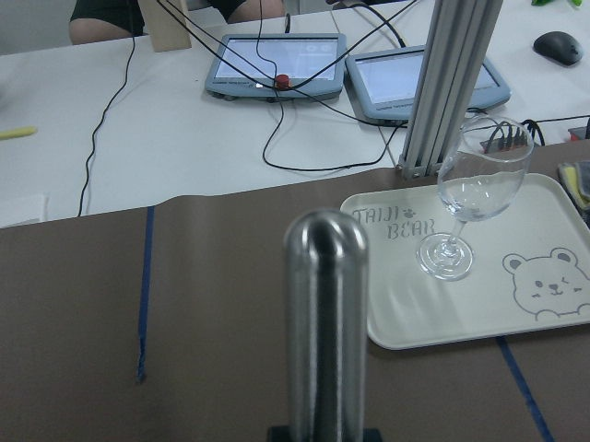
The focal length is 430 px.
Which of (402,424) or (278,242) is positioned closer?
(402,424)

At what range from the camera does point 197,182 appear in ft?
2.60

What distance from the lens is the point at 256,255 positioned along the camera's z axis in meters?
0.56

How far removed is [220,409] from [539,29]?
1.13 meters

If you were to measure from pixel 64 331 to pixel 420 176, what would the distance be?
50.6 centimetres

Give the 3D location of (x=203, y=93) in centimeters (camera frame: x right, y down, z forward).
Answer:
(-20.6, -29.1, 95.9)

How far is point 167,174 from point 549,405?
0.68 metres

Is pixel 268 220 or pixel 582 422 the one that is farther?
pixel 268 220

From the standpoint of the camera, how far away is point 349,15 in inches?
44.59

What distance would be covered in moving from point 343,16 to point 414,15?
18.4cm

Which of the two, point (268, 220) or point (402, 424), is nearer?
point (402, 424)

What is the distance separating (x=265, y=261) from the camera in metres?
0.55

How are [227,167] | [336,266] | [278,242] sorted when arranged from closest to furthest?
1. [336,266]
2. [278,242]
3. [227,167]

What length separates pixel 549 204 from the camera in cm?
58.3

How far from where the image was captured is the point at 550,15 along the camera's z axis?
108.3cm

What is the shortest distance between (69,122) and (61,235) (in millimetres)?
429

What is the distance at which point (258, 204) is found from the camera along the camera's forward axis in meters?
0.61

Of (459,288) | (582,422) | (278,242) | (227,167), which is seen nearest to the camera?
(582,422)

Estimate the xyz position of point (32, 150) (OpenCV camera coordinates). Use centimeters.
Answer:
(-53.2, -14.8, 86.6)

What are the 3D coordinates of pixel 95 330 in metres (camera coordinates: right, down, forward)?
(-0.234, 0.125, 0.502)

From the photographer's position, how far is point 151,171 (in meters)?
0.81

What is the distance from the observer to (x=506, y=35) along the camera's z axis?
3.398ft

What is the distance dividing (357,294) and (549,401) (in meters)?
0.43
